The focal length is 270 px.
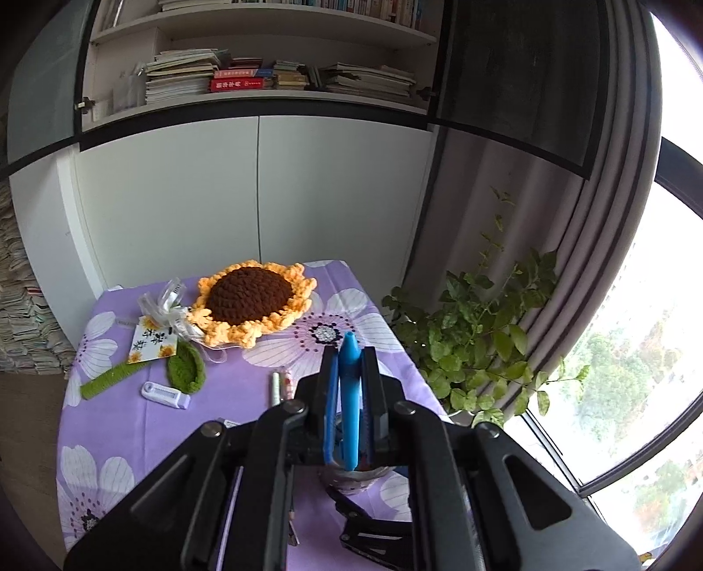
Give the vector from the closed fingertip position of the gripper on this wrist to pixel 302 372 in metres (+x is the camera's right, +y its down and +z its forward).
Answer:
(-0.071, 0.085, 0.232)

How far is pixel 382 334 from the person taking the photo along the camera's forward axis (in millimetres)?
439

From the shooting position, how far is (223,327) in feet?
1.111

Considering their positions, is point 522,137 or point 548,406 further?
point 548,406

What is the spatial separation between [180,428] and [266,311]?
0.204 metres

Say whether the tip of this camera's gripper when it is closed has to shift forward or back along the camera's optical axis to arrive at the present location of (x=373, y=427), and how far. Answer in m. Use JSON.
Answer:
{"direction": "back", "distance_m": 0.059}

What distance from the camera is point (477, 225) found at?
2.417 feet

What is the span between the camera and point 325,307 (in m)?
0.476

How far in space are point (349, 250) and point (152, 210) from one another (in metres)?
0.609

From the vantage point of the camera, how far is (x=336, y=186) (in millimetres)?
716

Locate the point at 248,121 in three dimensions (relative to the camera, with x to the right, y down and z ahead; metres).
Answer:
(-0.248, -0.391, 0.514)

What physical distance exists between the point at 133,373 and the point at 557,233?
2.940 feet

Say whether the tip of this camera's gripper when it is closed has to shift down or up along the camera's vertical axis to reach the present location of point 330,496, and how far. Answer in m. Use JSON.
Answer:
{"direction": "down", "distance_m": 0.172}

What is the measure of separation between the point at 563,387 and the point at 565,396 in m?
0.062

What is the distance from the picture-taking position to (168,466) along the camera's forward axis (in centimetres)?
4.5

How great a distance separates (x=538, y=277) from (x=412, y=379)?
0.451 m

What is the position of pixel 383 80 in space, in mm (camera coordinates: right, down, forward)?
(96, -650, 662)

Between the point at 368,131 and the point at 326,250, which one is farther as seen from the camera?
the point at 326,250

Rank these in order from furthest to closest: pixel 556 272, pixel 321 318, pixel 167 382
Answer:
1. pixel 556 272
2. pixel 321 318
3. pixel 167 382

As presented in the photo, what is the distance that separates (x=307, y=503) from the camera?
0.217m

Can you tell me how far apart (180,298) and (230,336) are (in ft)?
0.411

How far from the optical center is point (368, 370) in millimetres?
102

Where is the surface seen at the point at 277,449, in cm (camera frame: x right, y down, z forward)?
(-1.9, 4.1, 5.7)

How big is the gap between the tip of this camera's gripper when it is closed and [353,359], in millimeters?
16

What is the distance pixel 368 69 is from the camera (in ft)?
2.036

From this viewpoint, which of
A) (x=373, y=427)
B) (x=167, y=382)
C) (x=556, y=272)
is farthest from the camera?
(x=556, y=272)

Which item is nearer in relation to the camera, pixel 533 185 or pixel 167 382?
pixel 167 382
